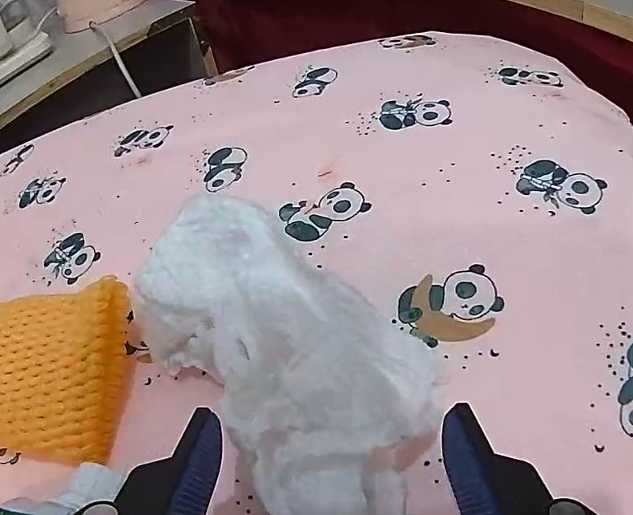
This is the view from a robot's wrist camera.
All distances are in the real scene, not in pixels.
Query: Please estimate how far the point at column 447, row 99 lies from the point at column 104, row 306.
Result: 7.2 in
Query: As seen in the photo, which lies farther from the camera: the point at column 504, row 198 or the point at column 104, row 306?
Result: the point at column 504, row 198
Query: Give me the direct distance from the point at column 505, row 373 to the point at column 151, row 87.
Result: 23.5 in
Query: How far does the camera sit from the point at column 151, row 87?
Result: 23.7 in
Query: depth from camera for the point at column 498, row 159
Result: 7.8 in
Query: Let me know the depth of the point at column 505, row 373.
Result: 5.5 in
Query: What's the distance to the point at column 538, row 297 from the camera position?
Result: 6.0 in
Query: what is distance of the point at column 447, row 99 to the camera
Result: 9.3 in
